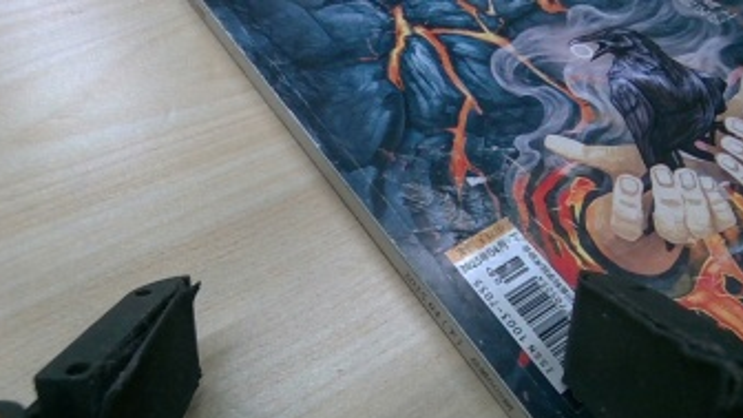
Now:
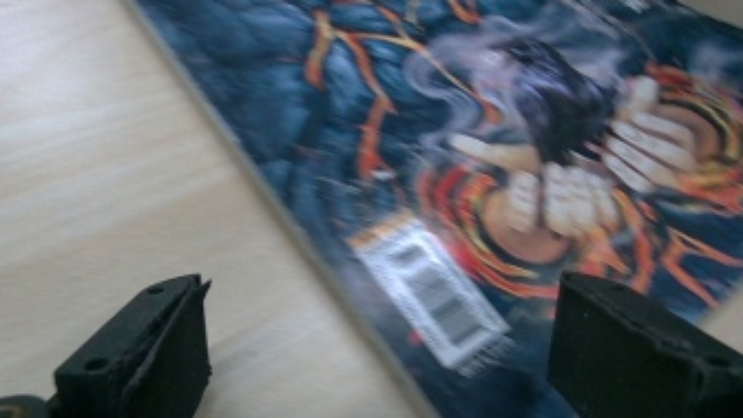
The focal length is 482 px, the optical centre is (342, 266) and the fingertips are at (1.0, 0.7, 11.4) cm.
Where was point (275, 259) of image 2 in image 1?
[362, 271]
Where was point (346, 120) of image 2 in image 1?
[432, 122]
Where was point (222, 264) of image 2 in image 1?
[308, 276]
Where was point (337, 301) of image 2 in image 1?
[435, 318]
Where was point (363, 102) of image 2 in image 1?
[449, 103]
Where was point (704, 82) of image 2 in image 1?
out of view
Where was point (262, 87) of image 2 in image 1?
[342, 89]
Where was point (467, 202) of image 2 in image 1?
[568, 209]
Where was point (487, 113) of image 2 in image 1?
[582, 111]
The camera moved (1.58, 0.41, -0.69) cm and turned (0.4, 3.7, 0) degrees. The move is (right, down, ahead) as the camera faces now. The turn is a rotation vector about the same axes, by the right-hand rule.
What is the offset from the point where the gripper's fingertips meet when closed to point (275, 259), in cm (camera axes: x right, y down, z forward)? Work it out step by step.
In image 1: (362, 271)
Lens distortion: small
Without the rotation = (362, 271) rotated by (-0.4, -3.7, 0) degrees = (331, 274)
Parallax in x = 331 - 275 = 56 px
Pixels from centre = 331 - 342 = -11 px
Depth = (focal length * move right - pixels from centre * move ahead) / parallax = (482 * 1.58 - (-11) * (-0.69)) / 56 = (761.56 - 7.59) / 56 = 753.97 / 56 = 13.5 cm
Right of the camera = (x - centre x) * depth / focal length = (275 - 342) * 13.5 / 482 = -1.9 cm
Down from the camera = (y - centre y) * depth / focal length = (259 - 266) * 13.5 / 482 = -0.2 cm
From the fingertips = (right, down, depth) - fingertips = (-1.9, -0.2, 13.5) - (1.0, 0.7, 11.4) = (-2.9, -0.9, 2.1) cm
If I closed now, would that point be between the fingertips? no
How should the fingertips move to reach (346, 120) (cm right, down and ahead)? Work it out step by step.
In image 1: (432, 122)
Lens distortion: small
Without the rotation = (432, 122) rotated by (-0.4, -3.7, 0) degrees = (400, 127)
Parallax in x = 400 - 346 = 54 px
Pixels from centre = 400 - 342 = 58 px
Depth = (focal length * move right - pixels from centre * move ahead) / parallax = (482 * 1.58 - 58 * (-0.69)) / 54 = (761.56 - (-40.02)) / 54 = 801.58 / 54 = 14.8 cm
Right of the camera = (x - centre x) * depth / focal length = (346 - 342) * 14.8 / 482 = 0.1 cm
Down from the camera = (y - centre y) * depth / focal length = (120 - 266) * 14.8 / 482 = -4.5 cm
From the fingertips = (right, down, depth) - fingertips = (0.1, -4.5, 14.8) - (1.0, 0.7, 11.4) = (-0.9, -5.2, 3.4) cm
If I closed now, would that point be between the fingertips? no
